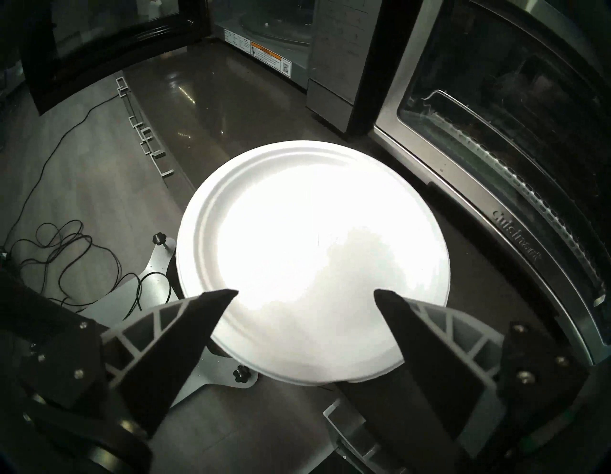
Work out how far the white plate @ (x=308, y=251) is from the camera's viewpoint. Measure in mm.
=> 222 mm
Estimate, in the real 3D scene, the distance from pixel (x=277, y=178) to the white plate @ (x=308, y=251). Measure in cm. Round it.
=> 10 cm
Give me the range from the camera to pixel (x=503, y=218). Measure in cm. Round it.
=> 19 cm
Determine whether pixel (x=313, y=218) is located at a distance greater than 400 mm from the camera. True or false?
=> False
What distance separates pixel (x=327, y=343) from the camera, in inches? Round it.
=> 7 in
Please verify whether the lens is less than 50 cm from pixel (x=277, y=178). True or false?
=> True
